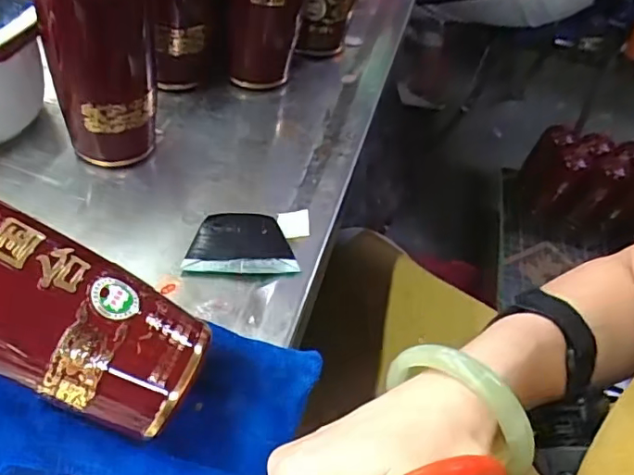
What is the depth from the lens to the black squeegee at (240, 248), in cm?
44.1
